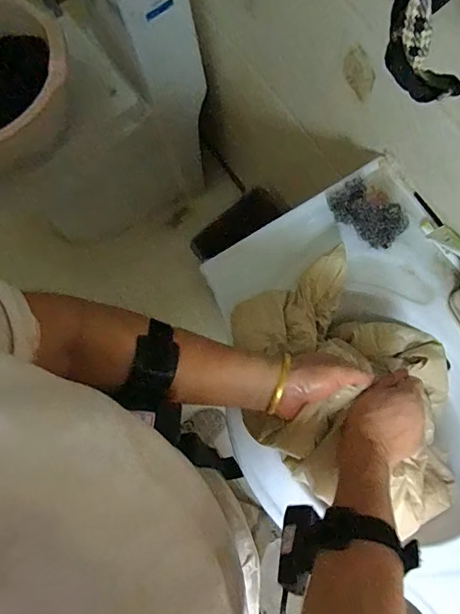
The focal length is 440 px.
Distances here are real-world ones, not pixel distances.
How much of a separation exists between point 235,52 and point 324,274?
0.705 m

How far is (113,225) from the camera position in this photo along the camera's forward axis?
56.76 inches

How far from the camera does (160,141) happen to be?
1.259 m

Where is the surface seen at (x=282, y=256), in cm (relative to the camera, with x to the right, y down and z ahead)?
(8.1, -6.9, 63.9)

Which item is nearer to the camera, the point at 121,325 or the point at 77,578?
the point at 77,578

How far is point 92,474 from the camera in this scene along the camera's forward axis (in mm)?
224

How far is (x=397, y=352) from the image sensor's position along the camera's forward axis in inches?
23.68

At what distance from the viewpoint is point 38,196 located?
1.232 m

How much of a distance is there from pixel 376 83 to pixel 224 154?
2.390 ft

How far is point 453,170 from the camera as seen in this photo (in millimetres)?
568

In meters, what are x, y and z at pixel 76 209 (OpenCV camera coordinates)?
(-0.431, -0.271, 1.352)

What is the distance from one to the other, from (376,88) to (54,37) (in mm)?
697

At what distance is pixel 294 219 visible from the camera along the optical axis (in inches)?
25.50

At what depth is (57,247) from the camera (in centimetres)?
135.5

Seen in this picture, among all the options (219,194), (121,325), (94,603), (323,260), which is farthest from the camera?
(219,194)

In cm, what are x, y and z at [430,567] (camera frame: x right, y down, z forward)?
(24.8, 32.1, 49.2)

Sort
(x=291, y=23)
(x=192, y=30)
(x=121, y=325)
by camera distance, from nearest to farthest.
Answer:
(x=121, y=325) < (x=291, y=23) < (x=192, y=30)

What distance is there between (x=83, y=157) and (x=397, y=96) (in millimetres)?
867

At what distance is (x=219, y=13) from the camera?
983 millimetres

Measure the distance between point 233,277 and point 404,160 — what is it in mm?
306

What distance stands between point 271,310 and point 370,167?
0.279m

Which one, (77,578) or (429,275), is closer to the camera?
(77,578)

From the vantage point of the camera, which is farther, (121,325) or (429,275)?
(429,275)
